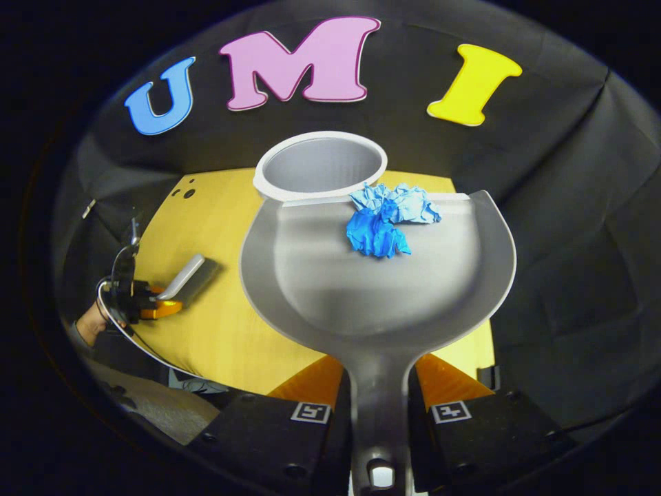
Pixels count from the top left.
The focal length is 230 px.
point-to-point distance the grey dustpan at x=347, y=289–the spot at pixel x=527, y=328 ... 49.6 cm
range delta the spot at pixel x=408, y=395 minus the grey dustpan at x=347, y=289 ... -9.5 cm
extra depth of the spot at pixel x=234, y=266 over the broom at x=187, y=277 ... 6.9 cm
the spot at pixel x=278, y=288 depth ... 17.7 cm
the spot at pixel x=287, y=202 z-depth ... 21.2 cm
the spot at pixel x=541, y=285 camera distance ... 33.5 cm
